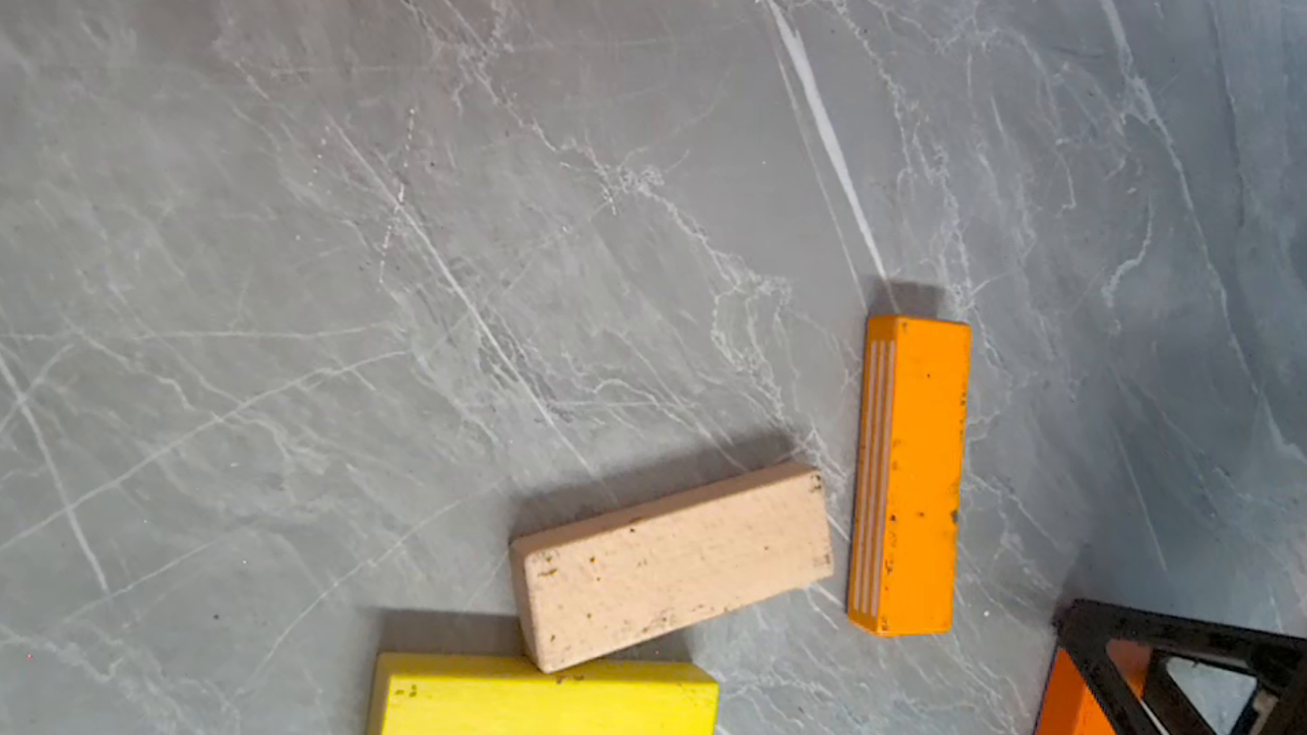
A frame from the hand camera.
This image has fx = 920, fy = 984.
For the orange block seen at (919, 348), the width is 31 millimetres.
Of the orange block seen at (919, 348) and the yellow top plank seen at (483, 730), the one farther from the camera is the orange block.
